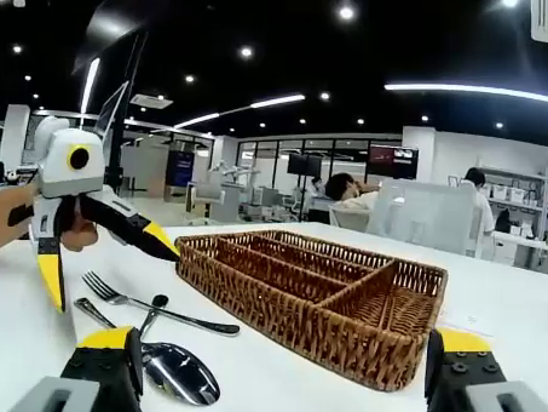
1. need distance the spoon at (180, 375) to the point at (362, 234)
36.4 inches
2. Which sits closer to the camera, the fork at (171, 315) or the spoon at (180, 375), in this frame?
The spoon
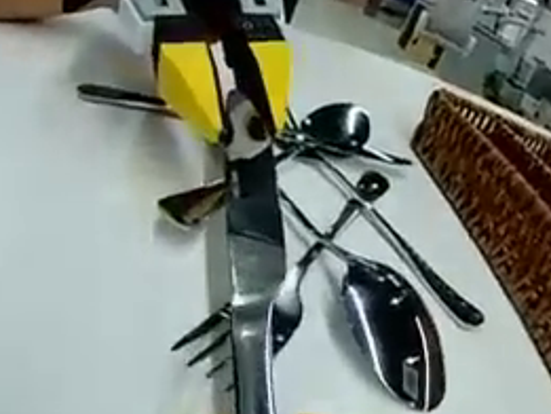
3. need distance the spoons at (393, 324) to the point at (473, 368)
2.2 inches
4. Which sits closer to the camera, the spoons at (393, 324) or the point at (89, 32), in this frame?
The spoons at (393, 324)
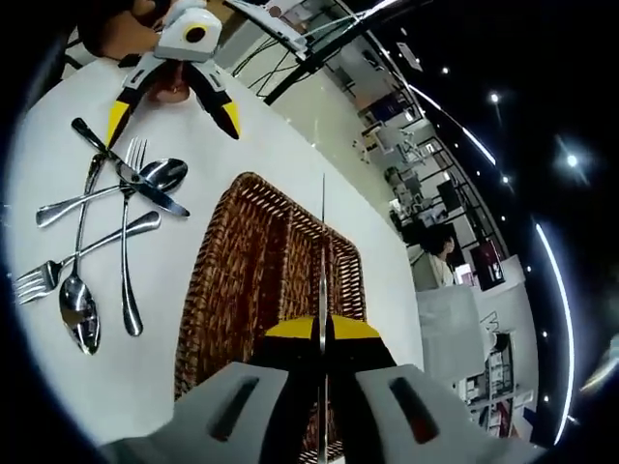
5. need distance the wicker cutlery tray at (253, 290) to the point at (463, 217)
213.8 inches
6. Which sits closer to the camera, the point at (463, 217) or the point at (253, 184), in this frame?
The point at (253, 184)
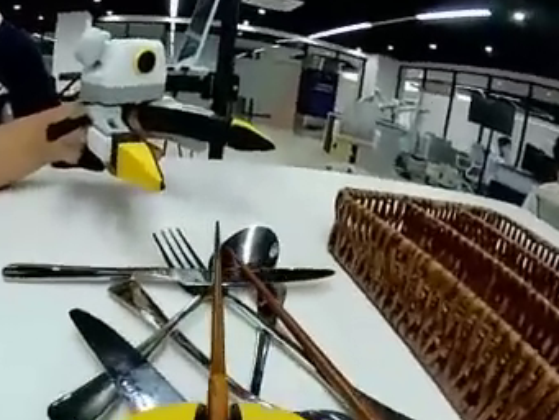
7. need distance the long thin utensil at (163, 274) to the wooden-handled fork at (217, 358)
3.5 inches
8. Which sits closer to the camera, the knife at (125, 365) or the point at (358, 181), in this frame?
The knife at (125, 365)
